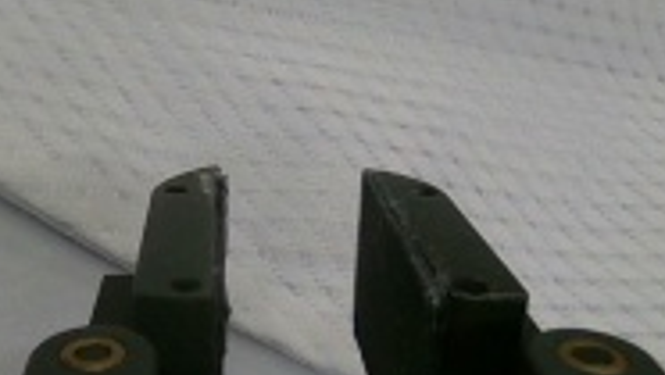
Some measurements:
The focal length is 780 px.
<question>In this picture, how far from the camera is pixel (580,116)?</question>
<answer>The camera is 0.190 m from pixel (580,116).</answer>
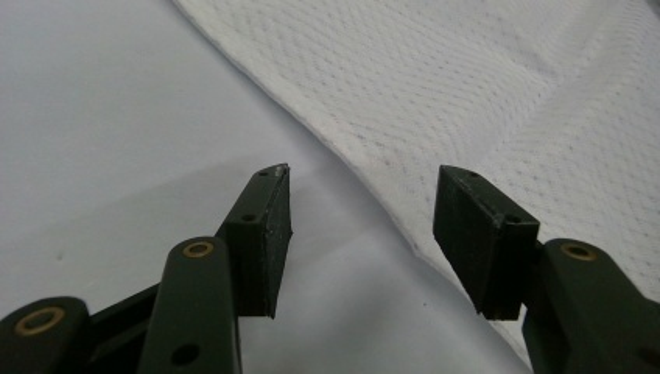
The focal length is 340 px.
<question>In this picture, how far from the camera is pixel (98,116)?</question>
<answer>The camera is 0.115 m from pixel (98,116).</answer>
